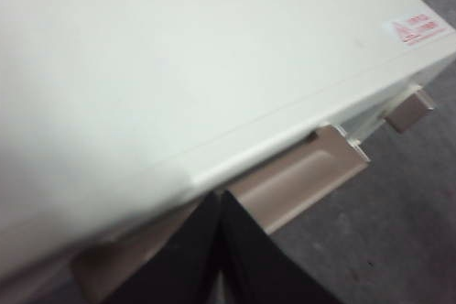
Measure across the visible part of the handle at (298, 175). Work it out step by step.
Physical size ≈ 2.3 cm
Opposite edges: (285, 156), (316, 200)
Size in the image = sqrt((316 - 285)^2 + (200 - 156)^2) = 54 px
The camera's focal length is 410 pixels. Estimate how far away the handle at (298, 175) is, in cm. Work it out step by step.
Depth = focal length * physical size / size in the image = 410 * 2.3 / 54 = 17.5 cm
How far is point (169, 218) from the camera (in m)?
0.154
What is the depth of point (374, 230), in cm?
42.4
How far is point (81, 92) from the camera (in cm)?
16.0
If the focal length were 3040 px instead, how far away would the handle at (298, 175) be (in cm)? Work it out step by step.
Depth = focal length * physical size / size in the image = 3040 * 2.3 / 54 = 129.5 cm
